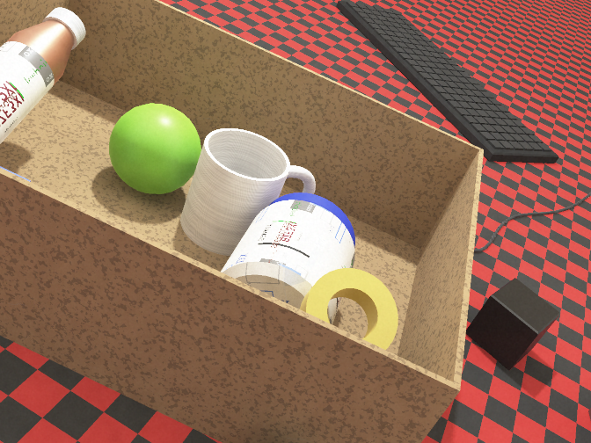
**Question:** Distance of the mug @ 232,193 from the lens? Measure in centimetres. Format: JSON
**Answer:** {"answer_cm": 51.9}

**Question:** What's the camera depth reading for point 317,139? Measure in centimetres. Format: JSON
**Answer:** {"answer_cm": 63.2}

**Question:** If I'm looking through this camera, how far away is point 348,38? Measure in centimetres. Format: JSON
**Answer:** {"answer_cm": 105.9}

